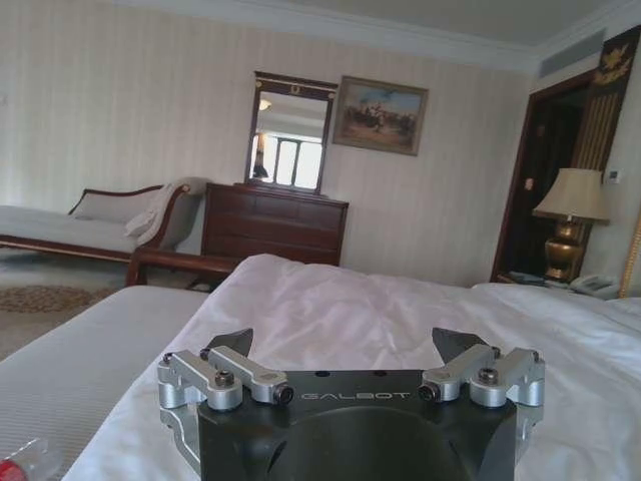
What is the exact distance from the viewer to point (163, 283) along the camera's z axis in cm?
321.4

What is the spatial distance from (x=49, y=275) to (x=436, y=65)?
143.45 inches

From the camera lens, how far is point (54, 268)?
10.116 ft

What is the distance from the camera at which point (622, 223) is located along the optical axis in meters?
2.376

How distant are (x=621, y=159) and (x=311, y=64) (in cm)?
248.0

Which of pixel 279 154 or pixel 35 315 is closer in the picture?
pixel 35 315

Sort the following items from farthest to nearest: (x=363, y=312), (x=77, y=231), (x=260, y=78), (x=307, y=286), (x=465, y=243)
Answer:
(x=465, y=243) → (x=260, y=78) → (x=77, y=231) → (x=307, y=286) → (x=363, y=312)

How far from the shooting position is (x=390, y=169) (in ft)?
12.097

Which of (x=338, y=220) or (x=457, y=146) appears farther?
(x=457, y=146)

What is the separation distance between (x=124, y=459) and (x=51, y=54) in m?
4.096

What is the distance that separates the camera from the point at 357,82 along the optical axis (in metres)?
3.550

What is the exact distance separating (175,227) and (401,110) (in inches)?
87.68

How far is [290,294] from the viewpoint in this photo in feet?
4.143

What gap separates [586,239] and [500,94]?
1.692 metres

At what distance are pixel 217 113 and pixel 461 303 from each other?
286.9cm

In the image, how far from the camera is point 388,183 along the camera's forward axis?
3.706 meters

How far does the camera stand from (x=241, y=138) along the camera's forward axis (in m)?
3.573

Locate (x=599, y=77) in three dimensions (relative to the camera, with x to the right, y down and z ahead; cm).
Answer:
(191.8, -116.3, 271.9)

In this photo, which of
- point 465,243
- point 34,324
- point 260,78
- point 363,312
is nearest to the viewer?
point 363,312

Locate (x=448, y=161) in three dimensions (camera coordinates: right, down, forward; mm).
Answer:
(1178, -785, 3704)

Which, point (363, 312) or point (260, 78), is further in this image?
point (260, 78)

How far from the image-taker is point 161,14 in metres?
3.384

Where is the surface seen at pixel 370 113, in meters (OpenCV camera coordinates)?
(0.431, -1.200, 3.596)
